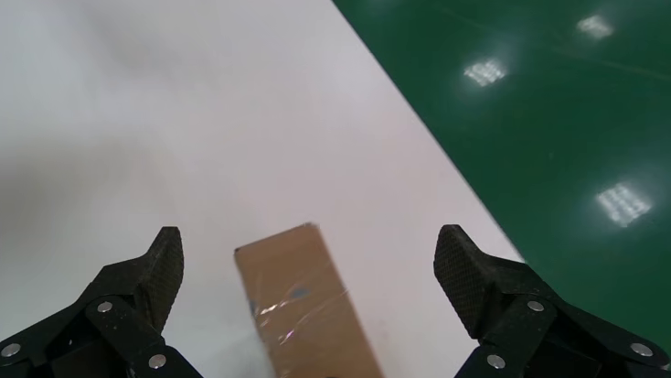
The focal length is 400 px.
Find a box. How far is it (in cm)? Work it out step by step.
Pixel: (307, 306)
Endpoints: (265, 347), (353, 308)
Apparent size = sqrt((353 - 265)^2 + (347 - 308)^2) = 96 px
Physical size ≈ 5.0 cm
Distance = focal length * physical size / apparent size = 400 * 5.0 / 96 = 20.8 cm
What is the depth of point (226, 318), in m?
0.456
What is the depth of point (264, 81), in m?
0.604
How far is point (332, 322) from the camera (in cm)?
20.6
